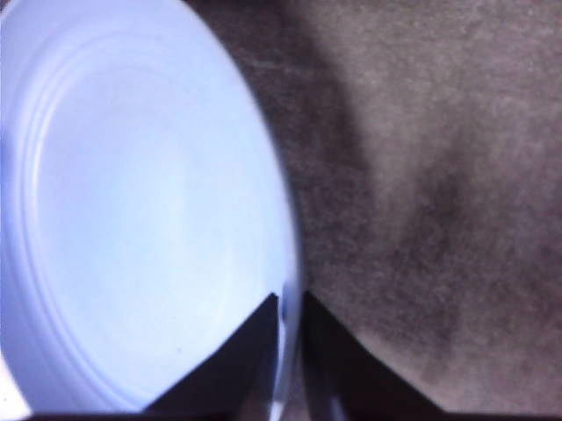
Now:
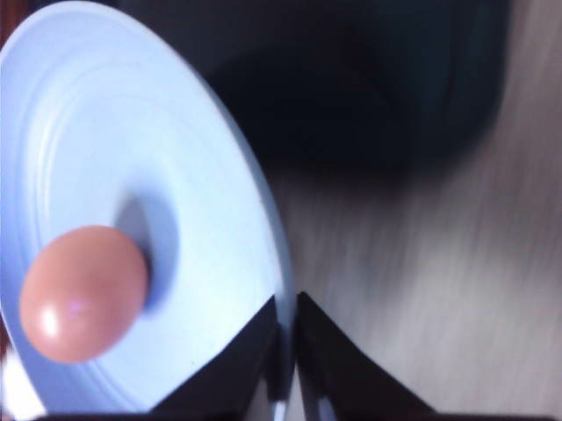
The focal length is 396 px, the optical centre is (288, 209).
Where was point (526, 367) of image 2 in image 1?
out of view
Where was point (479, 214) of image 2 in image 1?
out of view
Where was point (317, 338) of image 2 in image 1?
on the gripper
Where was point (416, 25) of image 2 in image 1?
out of view
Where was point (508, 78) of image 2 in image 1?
out of view
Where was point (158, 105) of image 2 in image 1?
out of view
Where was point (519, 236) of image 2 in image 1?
out of view
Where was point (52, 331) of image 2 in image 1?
out of view
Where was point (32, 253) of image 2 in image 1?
out of view
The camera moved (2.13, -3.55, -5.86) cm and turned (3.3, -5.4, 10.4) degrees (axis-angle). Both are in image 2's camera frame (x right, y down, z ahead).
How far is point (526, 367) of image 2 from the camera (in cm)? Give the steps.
Same point in image 1: out of view, so can't triangulate
Depth by eye ≈ 12.7 cm
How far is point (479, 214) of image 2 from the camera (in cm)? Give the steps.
Same point in image 1: out of view, so can't triangulate
Depth by eye ≈ 12.7 cm
